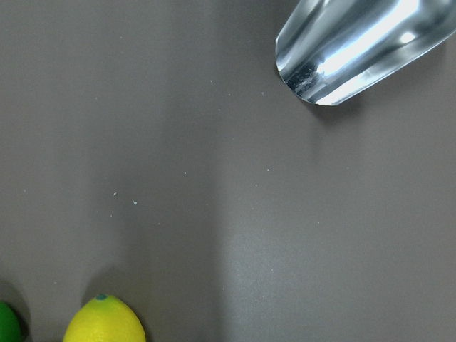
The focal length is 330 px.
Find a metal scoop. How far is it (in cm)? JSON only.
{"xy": [338, 46], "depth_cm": 24.8}
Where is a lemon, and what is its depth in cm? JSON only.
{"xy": [105, 320], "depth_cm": 25.8}
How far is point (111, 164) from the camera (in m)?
0.290
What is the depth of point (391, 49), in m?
0.242
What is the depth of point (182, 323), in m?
0.302
